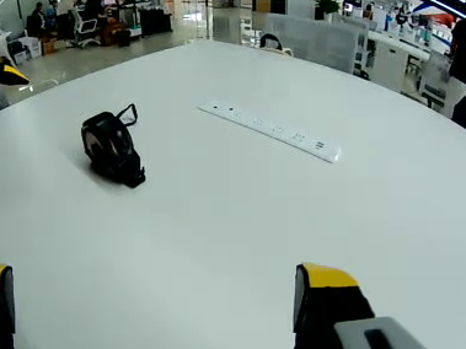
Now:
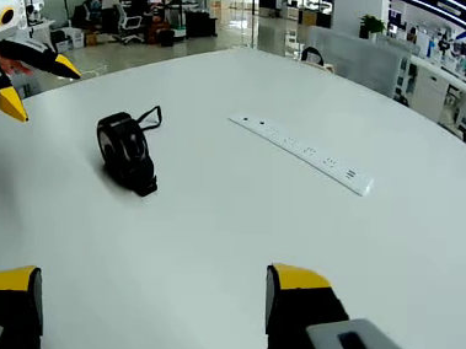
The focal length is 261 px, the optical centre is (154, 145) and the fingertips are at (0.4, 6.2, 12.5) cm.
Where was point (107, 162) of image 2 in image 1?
[94, 160]
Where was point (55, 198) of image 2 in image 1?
[48, 200]
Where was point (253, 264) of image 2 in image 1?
[244, 247]
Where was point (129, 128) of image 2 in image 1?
[114, 125]
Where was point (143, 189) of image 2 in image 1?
[133, 181]
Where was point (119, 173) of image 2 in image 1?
[108, 169]
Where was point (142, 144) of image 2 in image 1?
[127, 139]
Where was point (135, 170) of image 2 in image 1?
[124, 164]
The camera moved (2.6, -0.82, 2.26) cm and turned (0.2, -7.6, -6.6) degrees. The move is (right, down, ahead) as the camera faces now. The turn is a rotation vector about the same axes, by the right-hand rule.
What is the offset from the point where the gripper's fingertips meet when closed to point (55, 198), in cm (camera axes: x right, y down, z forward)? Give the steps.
Same point in image 1: (48, 200)
Lens distortion: small
With the camera's turn undone = (48, 200) rotated by (-0.2, 7.6, 6.6) degrees = (81, 188)
Shift in x = 81 − 55 = 26 px
Pixels from centre = 81 − 154 = -73 px
Depth = (focal length × move right − pixels from centre × move ahead) / shift = (261 × 2.6 − (-73) × 2.26) / 26 = (678.6 − (-164.98)) / 26 = 843.58 / 26 = 32.4 cm
Right of the camera ≈ -13.2 cm
Down from the camera ≈ 7.0 cm
From the fingertips = (right, down, depth) − fingertips = (-13.2, 7.0, 32.4) − (0.4, 6.2, 12.5) = (-13.6, 0.8, 19.9) cm
Between the fingers? no
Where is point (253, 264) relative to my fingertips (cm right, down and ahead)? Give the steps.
Same point in image 1: (244, 247)
Lens distortion: too large to triangulate
Depth by eye ≈ 23.3 cm
Right of the camera ≈ 10.1 cm
Down from the camera ≈ 12.2 cm
From the fingertips = (right, down, depth) − fingertips = (10.1, 12.2, 23.3) − (0.4, 6.2, 12.5) = (9.7, 6.0, 10.8) cm
Between the fingers? no
